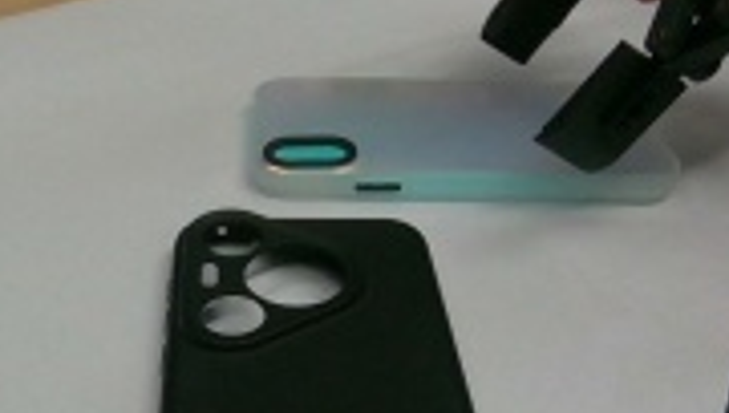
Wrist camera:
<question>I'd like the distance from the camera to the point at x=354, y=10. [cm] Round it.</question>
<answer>45 cm.</answer>
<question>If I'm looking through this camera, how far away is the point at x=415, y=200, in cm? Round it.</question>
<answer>31 cm.</answer>
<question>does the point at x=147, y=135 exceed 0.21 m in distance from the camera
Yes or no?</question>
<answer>Yes.</answer>
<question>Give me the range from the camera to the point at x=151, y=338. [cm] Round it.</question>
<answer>24 cm.</answer>
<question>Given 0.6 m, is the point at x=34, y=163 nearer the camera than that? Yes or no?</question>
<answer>Yes.</answer>
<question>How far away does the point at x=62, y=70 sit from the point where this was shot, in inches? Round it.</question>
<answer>15 in.</answer>
